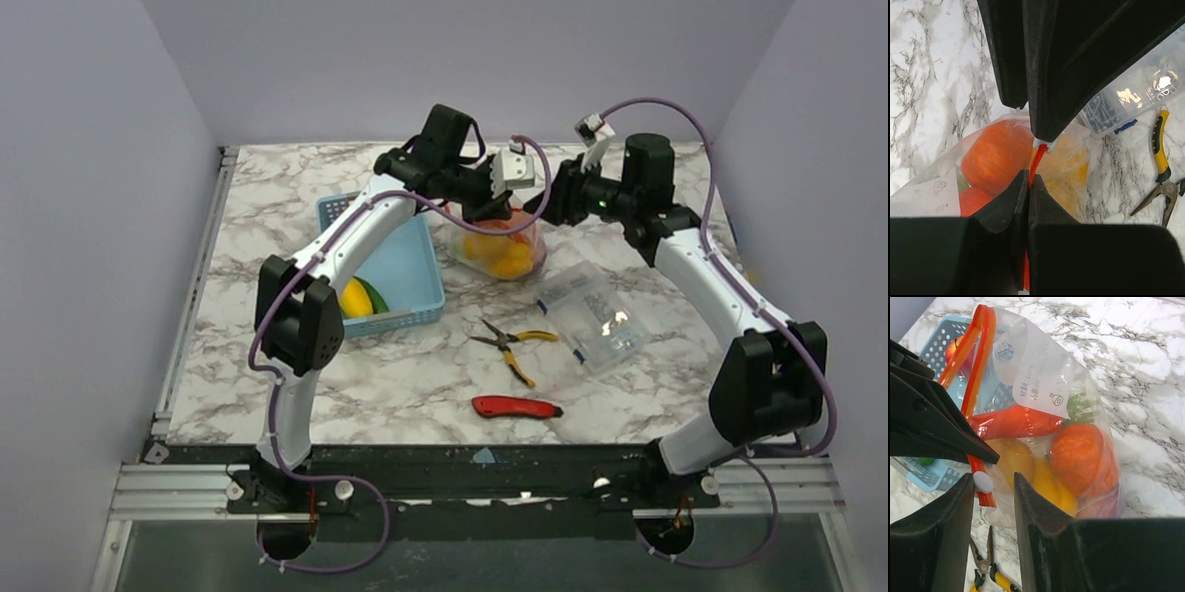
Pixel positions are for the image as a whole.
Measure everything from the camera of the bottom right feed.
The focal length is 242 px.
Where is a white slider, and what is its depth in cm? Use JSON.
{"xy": [982, 481], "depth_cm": 15.4}
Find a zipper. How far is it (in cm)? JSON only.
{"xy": [983, 351], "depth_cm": 18.9}
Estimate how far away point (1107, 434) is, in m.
0.262
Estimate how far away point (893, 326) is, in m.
0.682
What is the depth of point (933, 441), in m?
0.154
